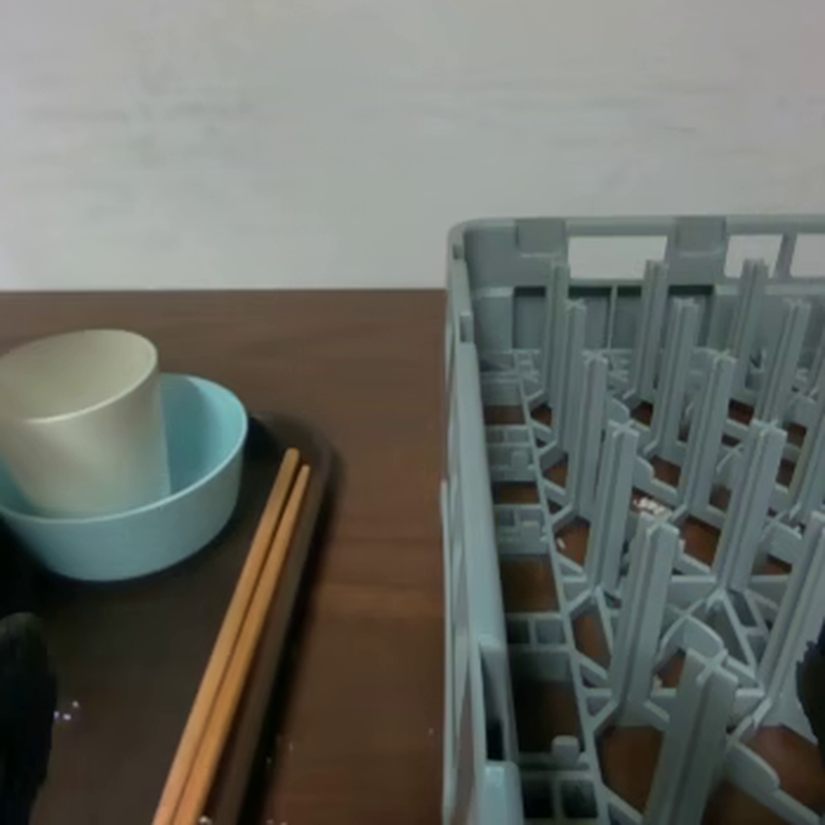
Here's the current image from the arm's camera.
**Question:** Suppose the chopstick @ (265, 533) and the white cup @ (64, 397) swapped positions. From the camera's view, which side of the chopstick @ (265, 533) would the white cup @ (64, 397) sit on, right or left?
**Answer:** Right

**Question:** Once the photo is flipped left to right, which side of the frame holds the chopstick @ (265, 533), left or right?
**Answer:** Right

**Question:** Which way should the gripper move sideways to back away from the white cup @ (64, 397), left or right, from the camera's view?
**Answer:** Right

